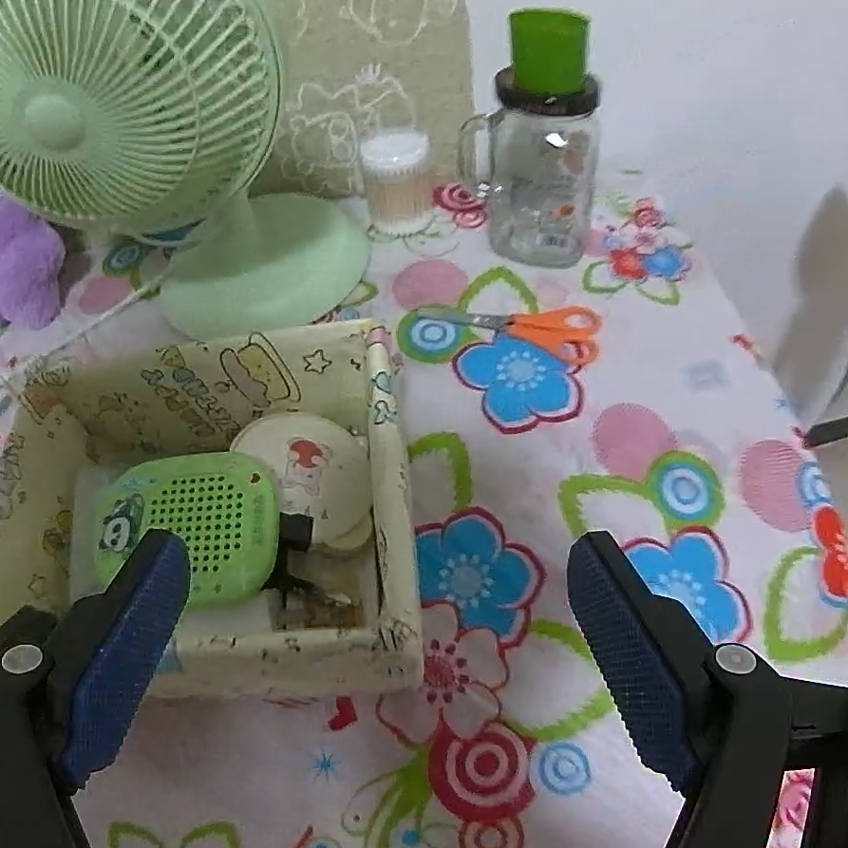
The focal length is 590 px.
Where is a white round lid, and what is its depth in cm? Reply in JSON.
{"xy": [321, 469], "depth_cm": 28.4}
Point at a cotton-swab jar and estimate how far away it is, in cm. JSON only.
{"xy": [394, 160], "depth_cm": 42.2}
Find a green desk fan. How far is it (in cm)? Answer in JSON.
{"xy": [104, 53], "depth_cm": 20.8}
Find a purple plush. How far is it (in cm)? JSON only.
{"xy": [4, 254], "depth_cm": 41.8}
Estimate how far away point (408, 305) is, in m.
0.419
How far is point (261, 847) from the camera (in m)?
0.207
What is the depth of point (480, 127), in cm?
39.1
